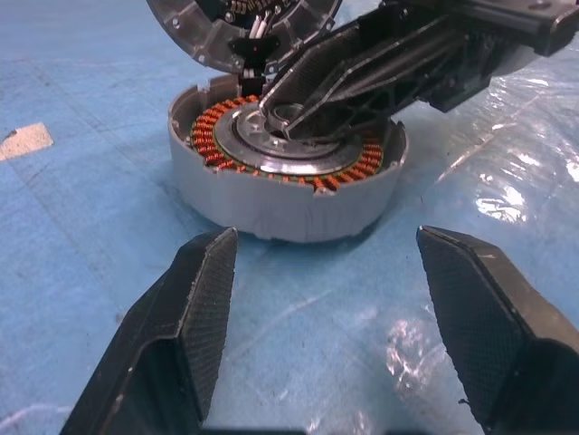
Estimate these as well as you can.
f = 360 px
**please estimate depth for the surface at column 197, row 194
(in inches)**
4.8

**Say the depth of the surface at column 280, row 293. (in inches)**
4.6

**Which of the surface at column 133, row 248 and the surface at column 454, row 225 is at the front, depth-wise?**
surface at column 133, row 248

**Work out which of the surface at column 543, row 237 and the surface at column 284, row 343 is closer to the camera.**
surface at column 284, row 343

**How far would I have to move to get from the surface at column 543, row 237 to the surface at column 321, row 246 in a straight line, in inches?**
3.7

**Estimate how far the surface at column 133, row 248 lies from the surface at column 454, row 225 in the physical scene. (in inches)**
5.0

